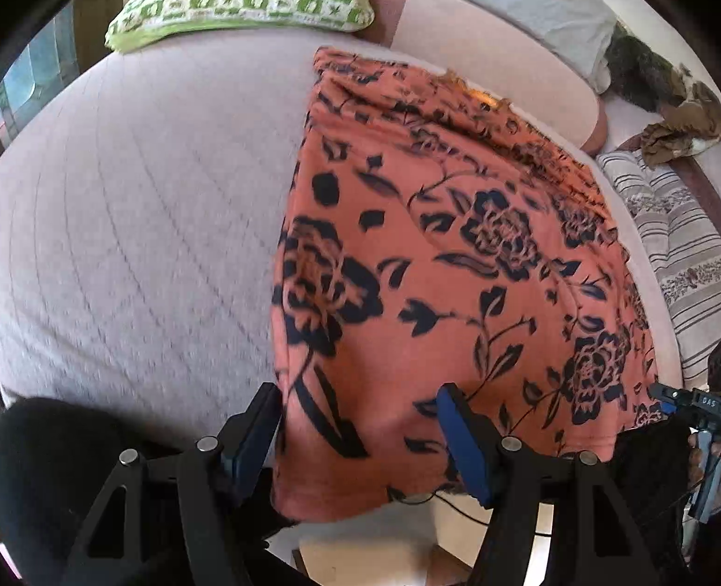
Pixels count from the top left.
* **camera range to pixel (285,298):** 12 cm.
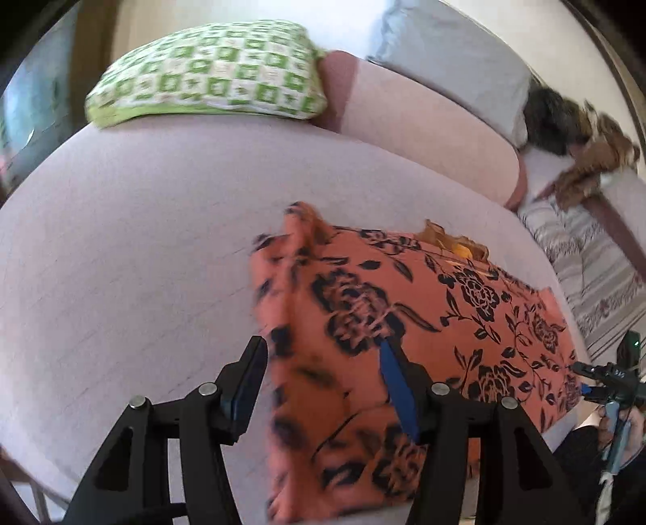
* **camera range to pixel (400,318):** 19 cm.
